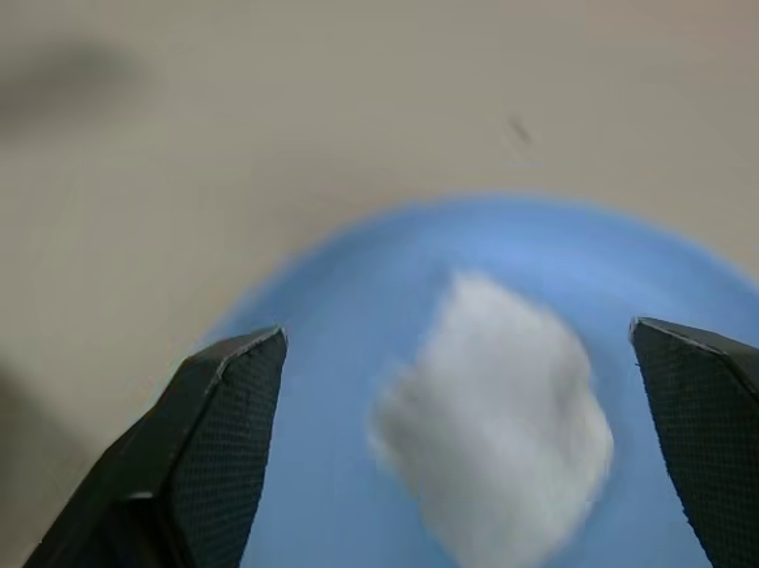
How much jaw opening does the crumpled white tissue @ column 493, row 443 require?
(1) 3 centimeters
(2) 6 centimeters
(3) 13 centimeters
2
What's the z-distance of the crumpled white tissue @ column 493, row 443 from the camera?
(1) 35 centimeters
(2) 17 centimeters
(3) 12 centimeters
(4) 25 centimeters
3
